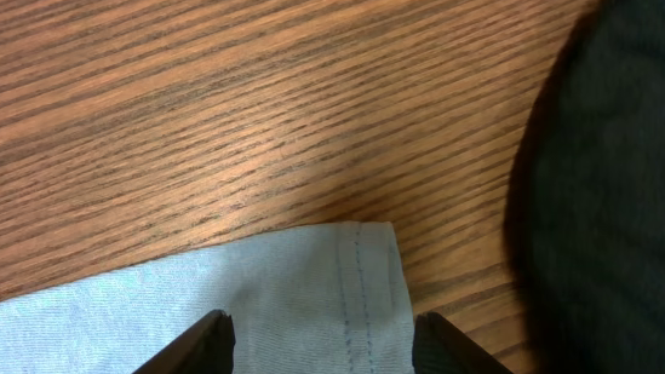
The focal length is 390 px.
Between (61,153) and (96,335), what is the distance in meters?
0.06

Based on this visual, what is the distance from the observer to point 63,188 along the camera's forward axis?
0.387ft

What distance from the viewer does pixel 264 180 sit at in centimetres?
12.3

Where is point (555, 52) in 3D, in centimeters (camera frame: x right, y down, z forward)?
(7.4, -4.5, 13.2)

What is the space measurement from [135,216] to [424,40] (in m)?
0.11

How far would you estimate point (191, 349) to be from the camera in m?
0.07

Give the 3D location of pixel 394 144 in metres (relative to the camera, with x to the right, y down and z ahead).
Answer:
(0.020, -0.013, 0.126)

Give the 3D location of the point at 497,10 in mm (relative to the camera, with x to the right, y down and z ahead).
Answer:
(54, -58, 131)

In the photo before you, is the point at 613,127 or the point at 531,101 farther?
the point at 531,101

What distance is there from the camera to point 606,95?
11.0cm

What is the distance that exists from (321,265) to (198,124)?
0.193 ft

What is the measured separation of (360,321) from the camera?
12.2 centimetres

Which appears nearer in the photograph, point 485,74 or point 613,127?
point 613,127

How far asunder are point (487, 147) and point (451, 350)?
0.08 metres

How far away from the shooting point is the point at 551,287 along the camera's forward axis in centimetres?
10.7

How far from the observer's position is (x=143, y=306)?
0.388 ft

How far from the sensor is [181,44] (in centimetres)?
12.2

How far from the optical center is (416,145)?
0.415ft

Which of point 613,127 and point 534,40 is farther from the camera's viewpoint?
point 534,40
